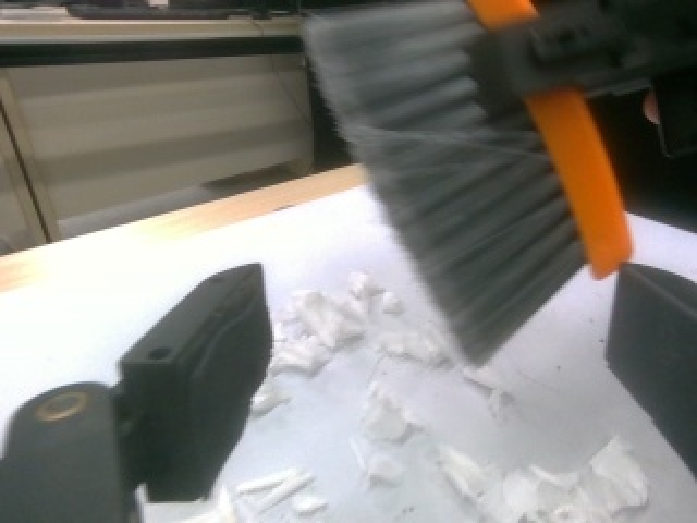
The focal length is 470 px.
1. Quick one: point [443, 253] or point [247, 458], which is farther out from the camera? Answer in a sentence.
From the camera's viewpoint, the farther of point [247, 458] and point [443, 253] is point [247, 458].
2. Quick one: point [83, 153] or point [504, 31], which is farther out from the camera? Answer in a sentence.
From the camera's viewpoint, the farther of point [504, 31] and point [83, 153] is point [83, 153].
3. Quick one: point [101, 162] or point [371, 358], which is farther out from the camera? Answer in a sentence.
From the camera's viewpoint, the farther of point [371, 358] and point [101, 162] is point [101, 162].
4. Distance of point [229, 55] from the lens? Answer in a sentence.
Along the camera's viewing axis, point [229, 55] is 115.0 cm out.
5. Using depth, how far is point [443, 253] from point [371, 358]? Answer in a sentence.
The distance from point [443, 253] to point [371, 358] is 15.3 cm.
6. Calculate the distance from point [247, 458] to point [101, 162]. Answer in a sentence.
The straight-line distance between point [247, 458] and point [101, 162] is 138.5 cm.
